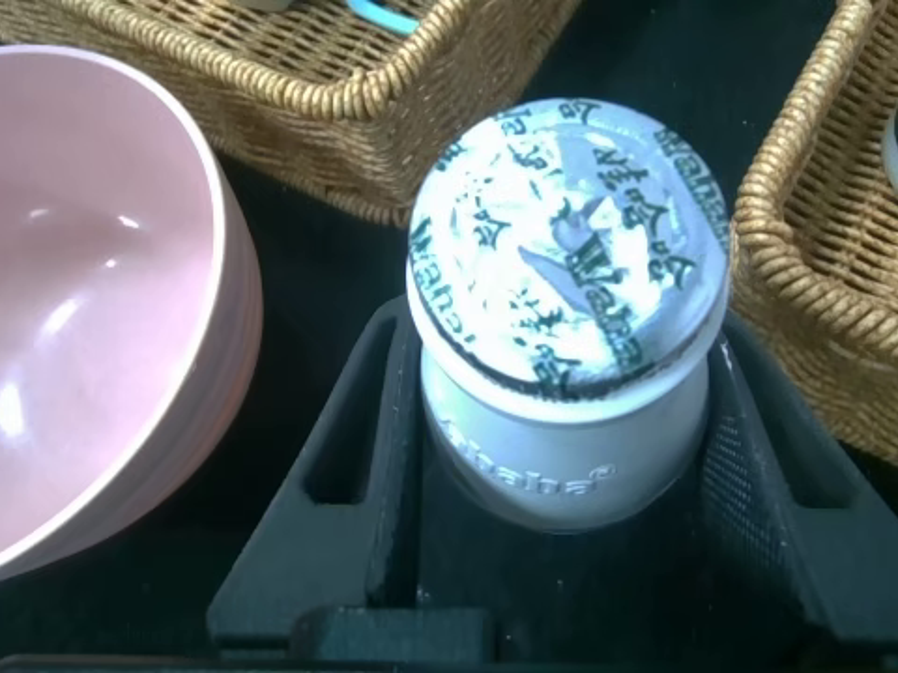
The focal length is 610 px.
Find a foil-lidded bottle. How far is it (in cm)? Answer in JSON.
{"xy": [569, 270], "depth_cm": 7.2}
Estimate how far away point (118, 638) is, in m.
0.18
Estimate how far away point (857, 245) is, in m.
0.20
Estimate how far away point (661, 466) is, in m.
0.10
